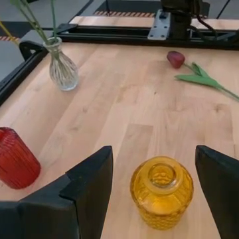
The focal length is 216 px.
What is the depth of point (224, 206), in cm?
7.9
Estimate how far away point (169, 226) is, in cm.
26.9
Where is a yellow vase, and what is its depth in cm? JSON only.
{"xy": [162, 190], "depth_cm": 22.1}
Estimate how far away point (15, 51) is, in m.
2.49
